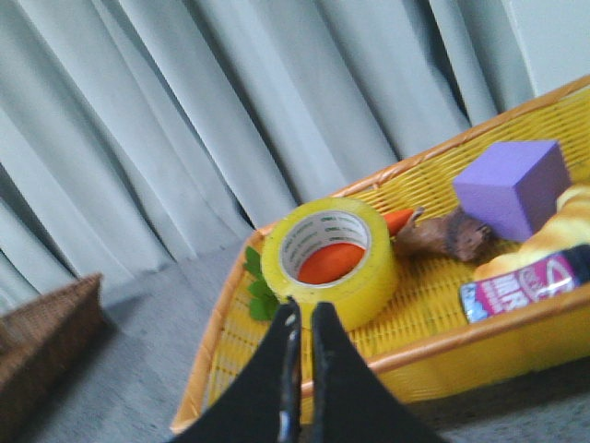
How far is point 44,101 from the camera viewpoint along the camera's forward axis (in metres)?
0.66

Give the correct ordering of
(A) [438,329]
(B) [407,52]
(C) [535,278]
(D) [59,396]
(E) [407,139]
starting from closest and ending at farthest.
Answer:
1. (C) [535,278]
2. (A) [438,329]
3. (D) [59,396]
4. (B) [407,52]
5. (E) [407,139]

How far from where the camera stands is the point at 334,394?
0.239 feet

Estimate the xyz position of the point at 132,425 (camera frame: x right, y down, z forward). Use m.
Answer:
(-0.150, 0.192, 0.412)

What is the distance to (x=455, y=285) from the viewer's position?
1.191 feet

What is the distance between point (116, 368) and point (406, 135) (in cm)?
47.1

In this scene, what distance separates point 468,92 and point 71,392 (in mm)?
599

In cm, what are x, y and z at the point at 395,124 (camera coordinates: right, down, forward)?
(13.4, -12.2, 62.7)

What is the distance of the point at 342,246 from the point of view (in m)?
0.44

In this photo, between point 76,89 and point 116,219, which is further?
point 116,219

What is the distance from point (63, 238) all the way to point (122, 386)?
0.37 metres

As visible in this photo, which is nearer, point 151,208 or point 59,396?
point 59,396

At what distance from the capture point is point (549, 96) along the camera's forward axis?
42.6cm

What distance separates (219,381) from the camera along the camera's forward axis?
12.47 inches

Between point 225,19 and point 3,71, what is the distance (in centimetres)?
32.5

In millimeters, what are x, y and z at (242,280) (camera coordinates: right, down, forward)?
(-54, 66, 437)

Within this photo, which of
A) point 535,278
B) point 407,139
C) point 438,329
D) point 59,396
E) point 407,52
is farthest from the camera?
point 407,139

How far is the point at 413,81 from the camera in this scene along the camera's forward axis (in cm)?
59.1

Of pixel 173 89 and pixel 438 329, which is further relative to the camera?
pixel 173 89

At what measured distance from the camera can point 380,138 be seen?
24.83 inches

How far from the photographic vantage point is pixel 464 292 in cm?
27.3

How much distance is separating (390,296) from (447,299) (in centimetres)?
4.5

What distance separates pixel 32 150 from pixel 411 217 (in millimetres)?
568
